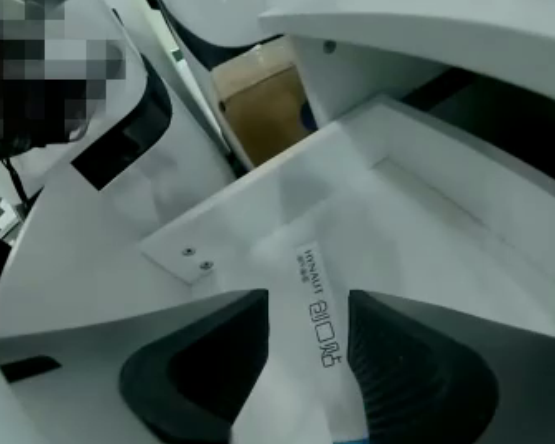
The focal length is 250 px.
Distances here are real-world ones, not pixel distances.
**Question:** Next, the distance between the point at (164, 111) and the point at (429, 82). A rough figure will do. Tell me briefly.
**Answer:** I get 62 centimetres.

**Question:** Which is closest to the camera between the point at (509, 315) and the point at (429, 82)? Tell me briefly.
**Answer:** It looks like the point at (509, 315) is nearer.

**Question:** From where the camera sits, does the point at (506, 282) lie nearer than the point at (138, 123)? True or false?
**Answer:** True

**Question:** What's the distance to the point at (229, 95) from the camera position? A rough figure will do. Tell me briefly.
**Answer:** 30 centimetres or so.

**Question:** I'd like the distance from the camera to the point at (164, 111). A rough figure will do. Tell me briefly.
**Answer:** Roughly 60 centimetres from the viewpoint.

